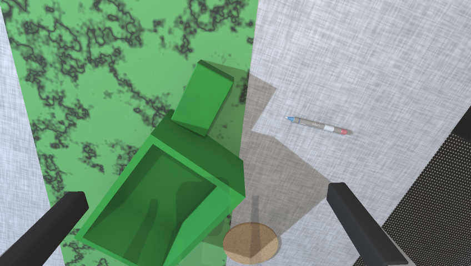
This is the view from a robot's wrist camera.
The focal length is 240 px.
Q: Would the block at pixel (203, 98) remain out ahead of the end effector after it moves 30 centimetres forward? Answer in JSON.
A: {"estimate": false}
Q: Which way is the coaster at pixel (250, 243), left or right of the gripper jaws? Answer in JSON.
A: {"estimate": "right"}
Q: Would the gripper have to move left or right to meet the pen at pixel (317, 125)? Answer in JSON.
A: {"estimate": "right"}
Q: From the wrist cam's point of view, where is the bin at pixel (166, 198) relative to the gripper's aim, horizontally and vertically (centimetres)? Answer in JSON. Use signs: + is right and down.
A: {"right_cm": -9.1, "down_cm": 17.7}
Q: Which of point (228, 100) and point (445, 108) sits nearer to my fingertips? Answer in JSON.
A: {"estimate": "point (228, 100)"}
